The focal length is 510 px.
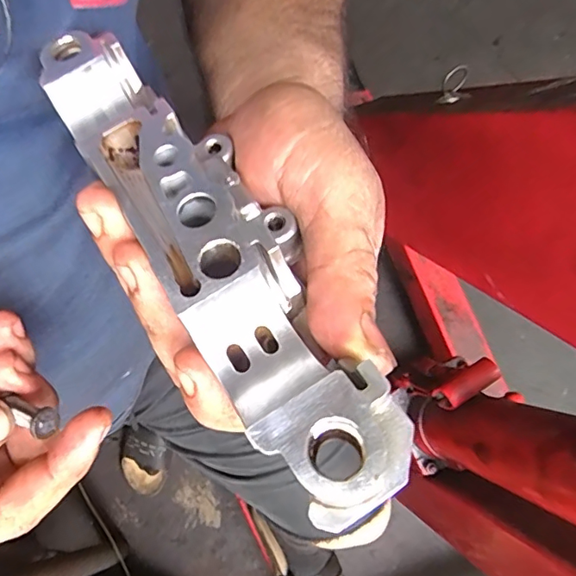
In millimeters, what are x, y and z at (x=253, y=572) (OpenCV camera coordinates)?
(-80, 621, 1120)

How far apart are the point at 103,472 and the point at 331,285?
3.875 feet

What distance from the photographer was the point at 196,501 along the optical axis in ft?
3.835

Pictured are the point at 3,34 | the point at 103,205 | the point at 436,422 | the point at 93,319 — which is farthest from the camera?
the point at 436,422

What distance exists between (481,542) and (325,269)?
573 mm

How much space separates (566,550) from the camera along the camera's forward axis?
0.439 meters

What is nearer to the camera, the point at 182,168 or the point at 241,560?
the point at 182,168

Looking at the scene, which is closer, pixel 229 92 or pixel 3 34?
pixel 3 34

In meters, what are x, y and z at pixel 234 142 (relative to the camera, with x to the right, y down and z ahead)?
(-0.018, -0.049, 0.171)

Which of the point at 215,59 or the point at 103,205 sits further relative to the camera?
the point at 215,59

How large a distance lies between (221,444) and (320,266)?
34.5 cm

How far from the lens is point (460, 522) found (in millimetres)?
632

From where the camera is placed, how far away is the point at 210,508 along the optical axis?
1.163m

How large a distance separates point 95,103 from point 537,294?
0.273 meters

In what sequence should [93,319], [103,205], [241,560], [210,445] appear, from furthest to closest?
[241,560] > [210,445] > [93,319] > [103,205]

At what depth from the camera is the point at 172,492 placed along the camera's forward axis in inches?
46.38

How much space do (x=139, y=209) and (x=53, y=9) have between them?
0.096 meters

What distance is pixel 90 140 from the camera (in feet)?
0.626

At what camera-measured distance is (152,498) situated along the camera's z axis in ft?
3.790

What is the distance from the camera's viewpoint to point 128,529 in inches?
44.48

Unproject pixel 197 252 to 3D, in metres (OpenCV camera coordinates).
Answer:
(-0.025, -0.010, 0.137)

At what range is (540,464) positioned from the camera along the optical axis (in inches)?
16.81
